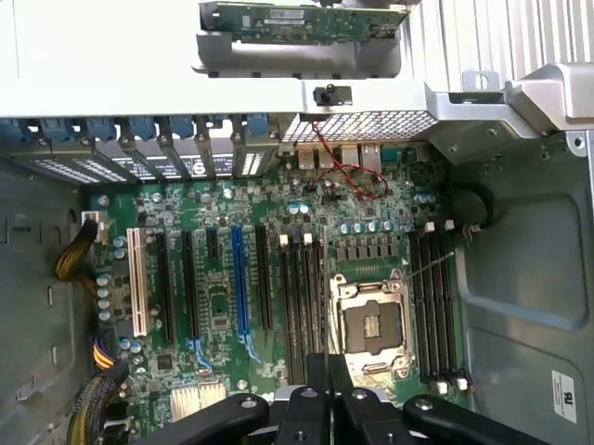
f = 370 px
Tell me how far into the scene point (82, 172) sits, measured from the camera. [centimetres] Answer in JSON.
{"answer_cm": 24.7}
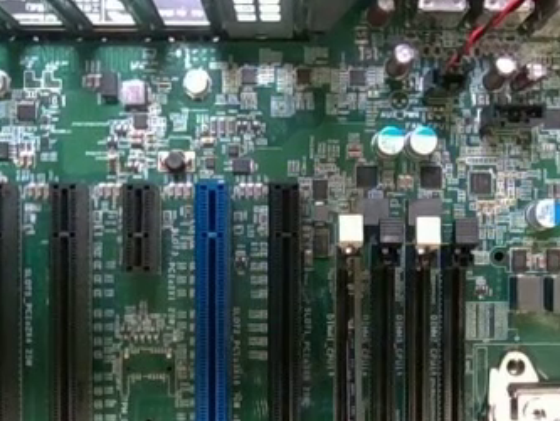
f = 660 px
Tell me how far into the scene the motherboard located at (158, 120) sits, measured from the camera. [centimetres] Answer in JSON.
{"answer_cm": 19.6}
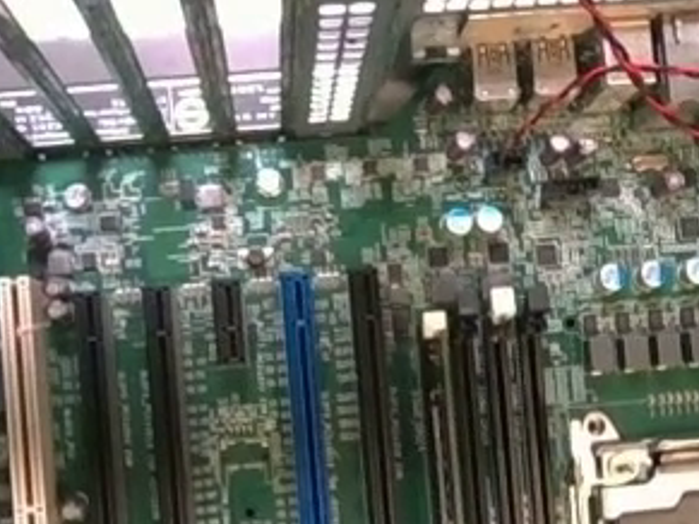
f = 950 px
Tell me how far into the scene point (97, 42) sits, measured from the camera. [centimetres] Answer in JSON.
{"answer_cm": 21.2}
